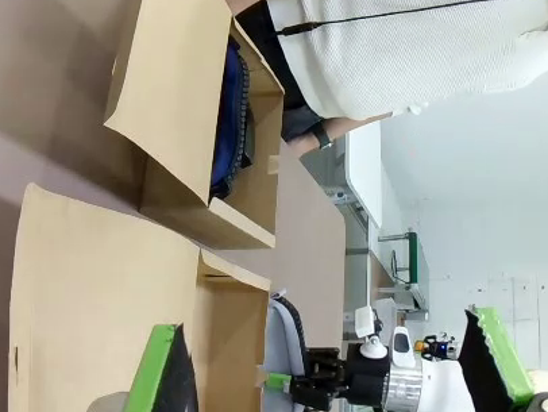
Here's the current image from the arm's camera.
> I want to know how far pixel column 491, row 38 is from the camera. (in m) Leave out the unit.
0.800
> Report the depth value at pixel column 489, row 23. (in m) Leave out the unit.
0.786
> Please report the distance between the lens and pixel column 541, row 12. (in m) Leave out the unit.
0.752
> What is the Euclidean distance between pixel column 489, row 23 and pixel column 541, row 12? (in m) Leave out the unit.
0.106
